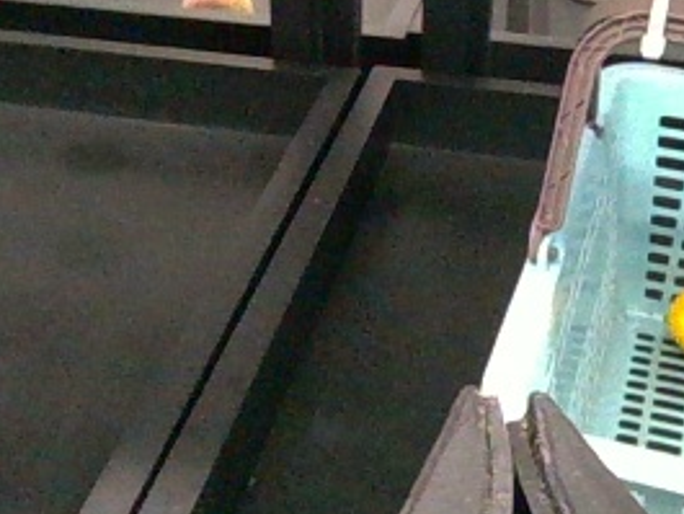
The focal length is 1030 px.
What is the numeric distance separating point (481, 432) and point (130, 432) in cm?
52.3

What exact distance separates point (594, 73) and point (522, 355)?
0.141m

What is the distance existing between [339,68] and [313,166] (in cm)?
17.5

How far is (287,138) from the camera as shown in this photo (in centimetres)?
98.1

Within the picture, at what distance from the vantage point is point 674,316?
0.688m

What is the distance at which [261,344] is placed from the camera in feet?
2.123

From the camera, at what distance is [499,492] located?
8.4 cm

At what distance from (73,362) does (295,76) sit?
14.13 inches

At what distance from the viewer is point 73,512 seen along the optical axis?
1.993 feet

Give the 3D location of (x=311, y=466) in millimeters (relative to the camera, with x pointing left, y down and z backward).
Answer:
(18, 125, -631)

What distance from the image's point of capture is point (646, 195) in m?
0.693

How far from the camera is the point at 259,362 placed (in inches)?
24.93

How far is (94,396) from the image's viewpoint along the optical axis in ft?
2.272

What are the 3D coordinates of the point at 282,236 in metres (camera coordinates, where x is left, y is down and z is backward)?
(0.042, -0.016, -0.762)

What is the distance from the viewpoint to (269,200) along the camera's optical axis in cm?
79.4

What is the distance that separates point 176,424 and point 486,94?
46.8cm

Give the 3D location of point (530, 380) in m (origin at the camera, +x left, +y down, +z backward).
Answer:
(-0.081, 0.053, -0.442)
